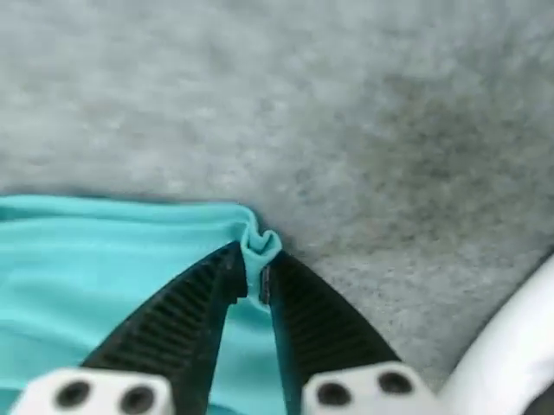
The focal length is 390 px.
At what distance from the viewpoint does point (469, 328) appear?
0.458 feet

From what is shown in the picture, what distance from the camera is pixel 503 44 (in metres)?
0.08

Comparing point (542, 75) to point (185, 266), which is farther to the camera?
point (185, 266)

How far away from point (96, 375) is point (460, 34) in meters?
0.10

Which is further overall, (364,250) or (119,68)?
(364,250)

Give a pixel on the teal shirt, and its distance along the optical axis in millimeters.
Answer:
(105, 251), 120 millimeters

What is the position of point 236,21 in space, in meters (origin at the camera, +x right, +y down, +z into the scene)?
(-0.008, -0.039, 0.084)

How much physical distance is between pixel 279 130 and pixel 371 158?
2.5 centimetres

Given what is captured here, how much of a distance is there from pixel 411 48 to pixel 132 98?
0.215 feet

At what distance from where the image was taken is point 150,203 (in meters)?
0.12

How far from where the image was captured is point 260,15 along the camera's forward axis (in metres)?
0.08

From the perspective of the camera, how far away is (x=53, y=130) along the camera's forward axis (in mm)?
103

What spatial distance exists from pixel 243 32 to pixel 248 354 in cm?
10.1

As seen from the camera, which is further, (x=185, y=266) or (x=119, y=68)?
(x=185, y=266)

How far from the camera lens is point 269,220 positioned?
11.6cm

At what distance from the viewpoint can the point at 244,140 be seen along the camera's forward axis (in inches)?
3.98

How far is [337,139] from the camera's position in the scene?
3.91 inches

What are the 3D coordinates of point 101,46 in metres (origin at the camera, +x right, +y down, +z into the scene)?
(-0.039, -0.036, 0.089)
